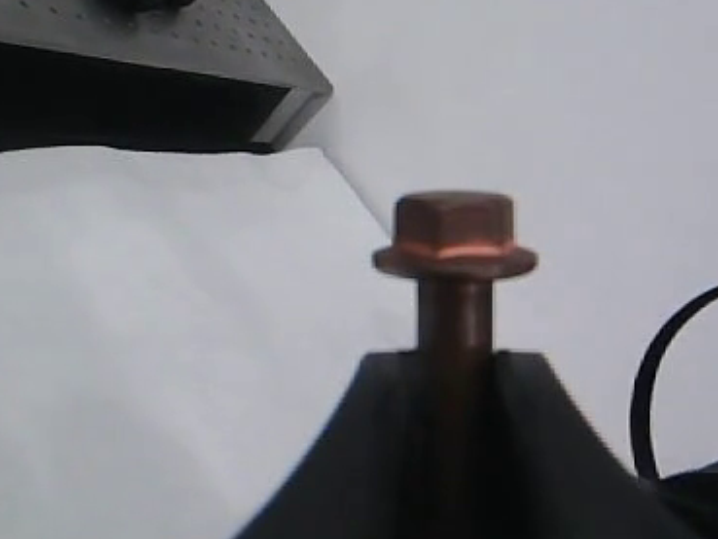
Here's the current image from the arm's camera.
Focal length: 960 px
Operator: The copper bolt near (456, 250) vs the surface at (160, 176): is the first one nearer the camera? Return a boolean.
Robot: True
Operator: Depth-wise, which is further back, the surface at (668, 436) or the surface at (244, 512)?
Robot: The surface at (668, 436).
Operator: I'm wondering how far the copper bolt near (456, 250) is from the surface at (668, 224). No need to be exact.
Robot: 72 centimeters.
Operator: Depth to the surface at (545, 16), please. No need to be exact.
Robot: 81 centimeters.
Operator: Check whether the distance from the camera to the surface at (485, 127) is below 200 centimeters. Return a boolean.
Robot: True
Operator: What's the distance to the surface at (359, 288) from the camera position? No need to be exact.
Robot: 82 centimeters.
